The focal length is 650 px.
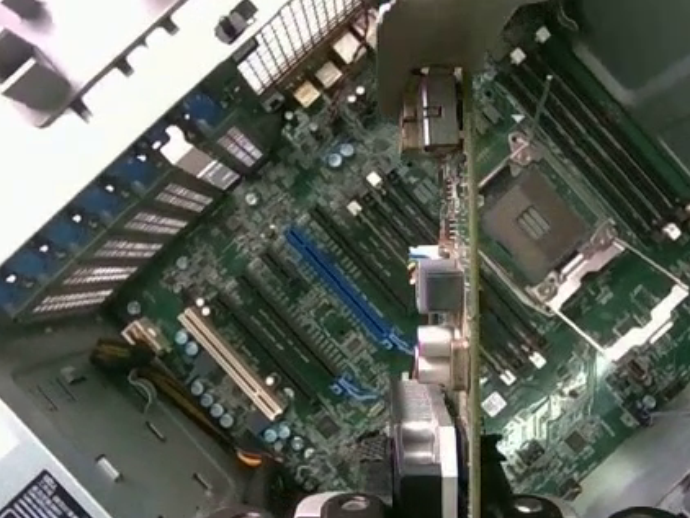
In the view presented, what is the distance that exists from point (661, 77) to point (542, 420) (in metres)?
0.22

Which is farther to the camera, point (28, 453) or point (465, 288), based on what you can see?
point (28, 453)

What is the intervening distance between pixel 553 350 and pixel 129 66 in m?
0.33

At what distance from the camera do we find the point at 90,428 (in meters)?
0.31

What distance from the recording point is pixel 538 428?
0.40 meters

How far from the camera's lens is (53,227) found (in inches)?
11.36

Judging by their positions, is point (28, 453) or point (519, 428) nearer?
point (28, 453)

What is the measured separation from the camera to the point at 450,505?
115mm

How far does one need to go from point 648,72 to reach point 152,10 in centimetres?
31.2

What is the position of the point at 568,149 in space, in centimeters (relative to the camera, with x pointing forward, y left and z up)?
(39.6, -14.0, 6.9)

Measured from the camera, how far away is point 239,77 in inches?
12.87

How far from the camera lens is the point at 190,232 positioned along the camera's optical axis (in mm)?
412

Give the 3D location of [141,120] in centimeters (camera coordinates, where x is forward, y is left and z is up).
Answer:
(26.1, 8.0, 5.5)

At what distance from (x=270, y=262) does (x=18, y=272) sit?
0.14 m

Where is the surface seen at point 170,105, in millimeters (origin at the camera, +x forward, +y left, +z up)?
(261, 69, 61)

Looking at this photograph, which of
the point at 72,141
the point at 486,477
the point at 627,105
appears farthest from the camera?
the point at 627,105

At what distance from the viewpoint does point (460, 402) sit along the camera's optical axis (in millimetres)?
133

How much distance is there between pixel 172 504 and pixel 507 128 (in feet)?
0.94

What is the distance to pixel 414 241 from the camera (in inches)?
15.80

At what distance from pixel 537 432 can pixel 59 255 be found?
291 millimetres

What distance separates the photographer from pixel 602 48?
0.38 m

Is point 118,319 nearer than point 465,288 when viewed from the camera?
No

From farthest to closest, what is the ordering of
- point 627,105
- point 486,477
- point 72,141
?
point 627,105
point 72,141
point 486,477
